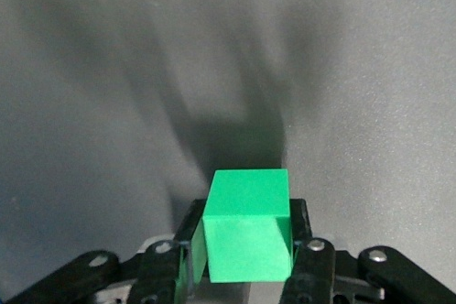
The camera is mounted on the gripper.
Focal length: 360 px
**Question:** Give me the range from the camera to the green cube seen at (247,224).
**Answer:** 5in.

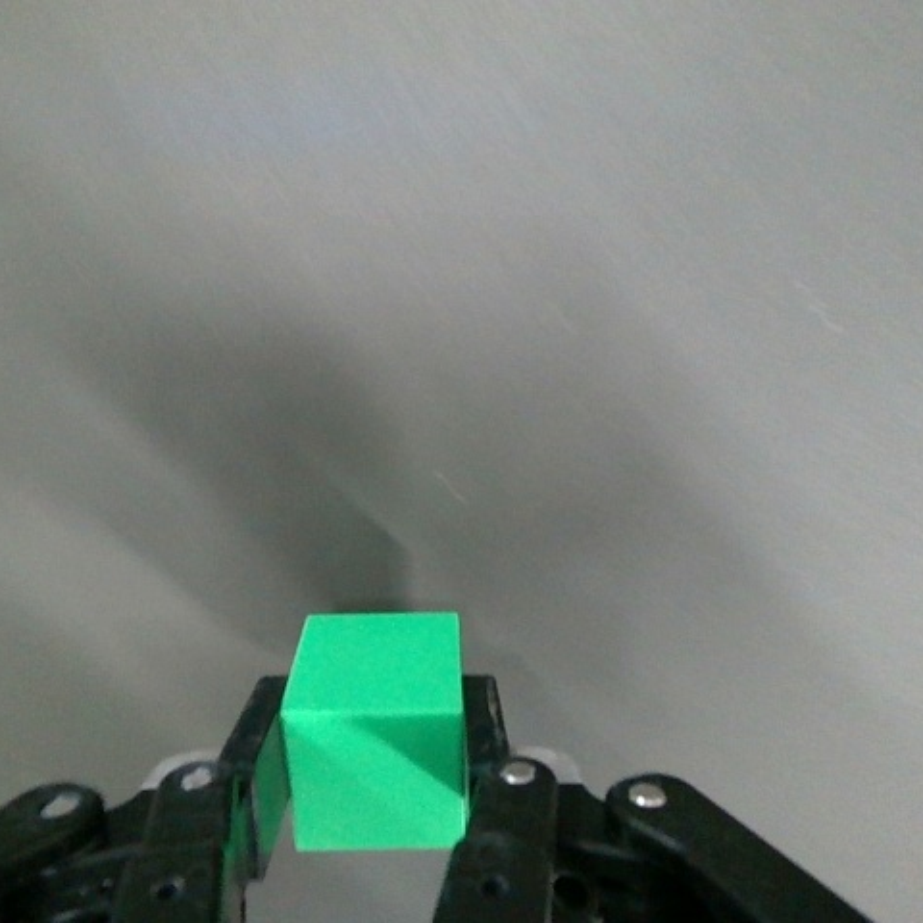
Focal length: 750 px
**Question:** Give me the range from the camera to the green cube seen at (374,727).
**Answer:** 6in.

